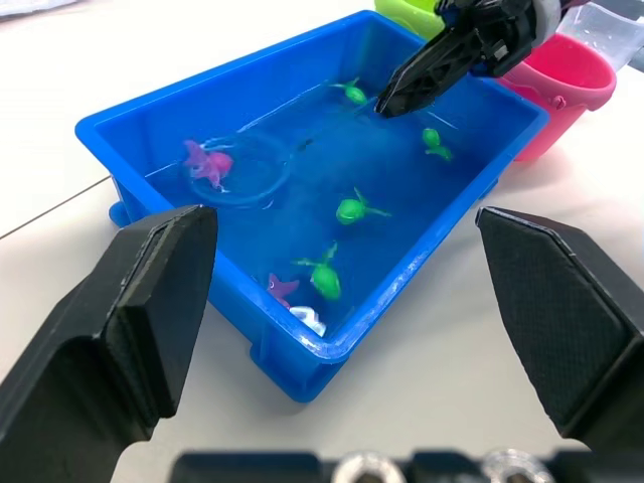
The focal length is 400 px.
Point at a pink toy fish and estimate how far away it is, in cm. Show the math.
Pixel: (213, 166)
Endpoints: (188, 156), (226, 173)
Size in pixels = √((226 - 188)² + (173 - 156)²) = 42 px
Real size ≈ 2.9 cm
Distance = focal length × real size / size in pixels = 400 × 2.9 / 42 = 27.6 cm
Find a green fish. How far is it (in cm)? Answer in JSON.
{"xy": [325, 279], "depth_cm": 24.3}
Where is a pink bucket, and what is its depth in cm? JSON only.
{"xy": [541, 81], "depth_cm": 32.5}
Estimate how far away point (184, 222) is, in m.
0.076
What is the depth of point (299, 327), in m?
0.171
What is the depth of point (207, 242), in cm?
9.2
